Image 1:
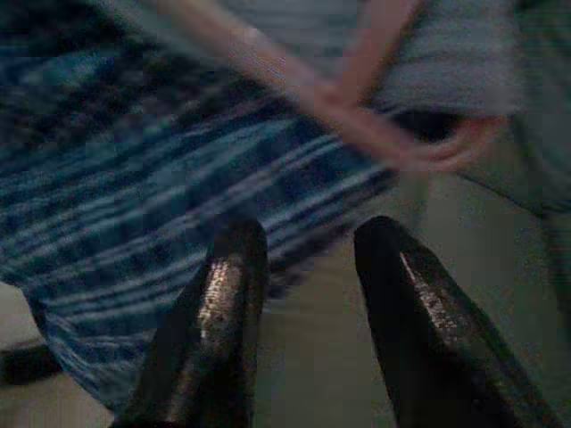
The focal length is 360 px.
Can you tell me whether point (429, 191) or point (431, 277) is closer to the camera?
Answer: Point (431, 277).
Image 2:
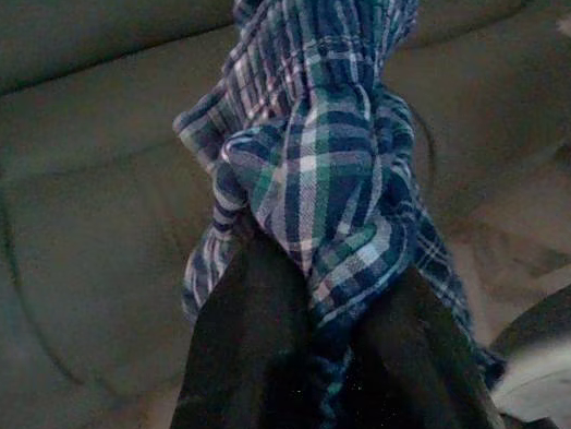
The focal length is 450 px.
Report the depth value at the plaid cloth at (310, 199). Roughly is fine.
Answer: 3 inches.
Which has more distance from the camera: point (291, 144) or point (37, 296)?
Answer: Point (37, 296).
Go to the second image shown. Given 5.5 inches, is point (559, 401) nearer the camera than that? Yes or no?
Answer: No.
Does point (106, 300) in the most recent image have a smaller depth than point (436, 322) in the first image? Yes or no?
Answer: No.
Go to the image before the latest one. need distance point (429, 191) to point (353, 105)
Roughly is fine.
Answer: 20 inches.
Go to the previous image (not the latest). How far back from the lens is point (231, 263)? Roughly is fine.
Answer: 3 inches.
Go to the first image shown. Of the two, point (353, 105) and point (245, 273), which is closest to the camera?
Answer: Point (245, 273).
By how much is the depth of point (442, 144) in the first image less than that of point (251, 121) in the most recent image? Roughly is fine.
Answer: 1 inch.
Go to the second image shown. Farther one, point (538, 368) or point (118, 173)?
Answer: Point (118, 173).
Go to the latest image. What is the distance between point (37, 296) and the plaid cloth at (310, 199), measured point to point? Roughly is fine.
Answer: 19 inches.
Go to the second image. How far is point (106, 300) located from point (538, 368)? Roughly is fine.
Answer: 16 inches.
